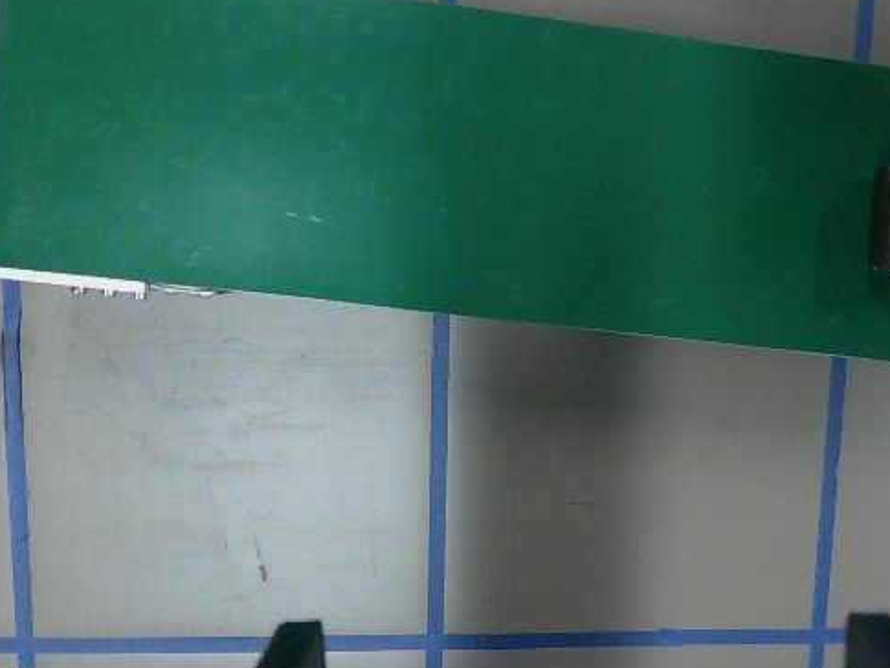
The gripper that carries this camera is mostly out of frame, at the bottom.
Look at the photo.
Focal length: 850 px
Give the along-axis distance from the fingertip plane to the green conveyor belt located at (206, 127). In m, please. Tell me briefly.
0.263 metres from the fingertips.
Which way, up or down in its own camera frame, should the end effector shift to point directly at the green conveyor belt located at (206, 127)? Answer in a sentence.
Shift up, then it points at the green conveyor belt located at (206, 127).
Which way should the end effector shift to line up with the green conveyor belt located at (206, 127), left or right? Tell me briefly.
Left!
